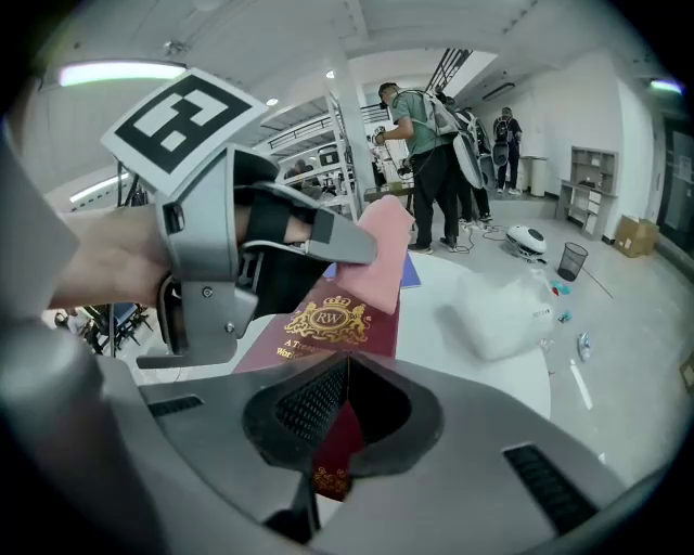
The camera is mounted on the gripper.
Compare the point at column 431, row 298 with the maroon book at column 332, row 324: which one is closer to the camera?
maroon book at column 332, row 324
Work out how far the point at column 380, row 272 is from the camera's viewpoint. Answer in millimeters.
153
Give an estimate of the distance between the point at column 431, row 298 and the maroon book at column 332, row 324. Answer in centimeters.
15.0
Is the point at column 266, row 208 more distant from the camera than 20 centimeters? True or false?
false
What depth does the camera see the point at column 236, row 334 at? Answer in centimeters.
9.8
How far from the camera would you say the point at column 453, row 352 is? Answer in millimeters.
150
